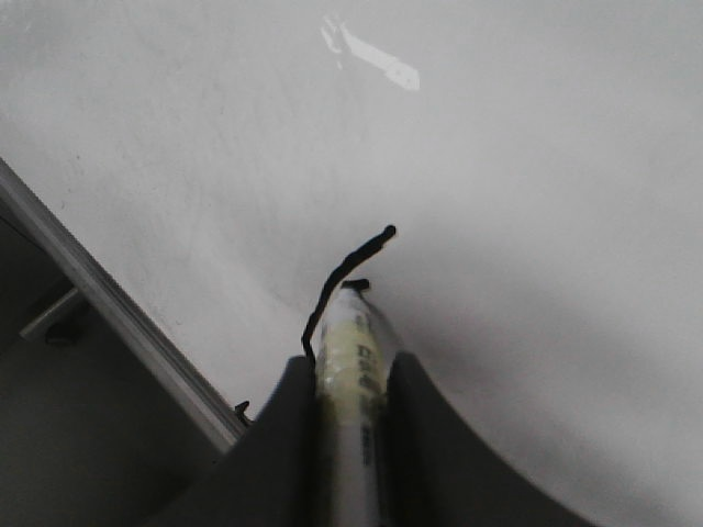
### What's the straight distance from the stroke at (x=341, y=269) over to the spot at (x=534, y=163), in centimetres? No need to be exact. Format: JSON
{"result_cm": 8}

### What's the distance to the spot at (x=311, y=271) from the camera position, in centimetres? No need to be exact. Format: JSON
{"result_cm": 20}

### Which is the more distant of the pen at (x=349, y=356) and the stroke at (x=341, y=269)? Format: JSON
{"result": "stroke"}

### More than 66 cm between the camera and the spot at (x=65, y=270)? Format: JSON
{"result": false}

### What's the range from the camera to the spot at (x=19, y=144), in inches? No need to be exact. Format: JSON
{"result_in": 12}

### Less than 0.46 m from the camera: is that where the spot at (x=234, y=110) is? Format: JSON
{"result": true}

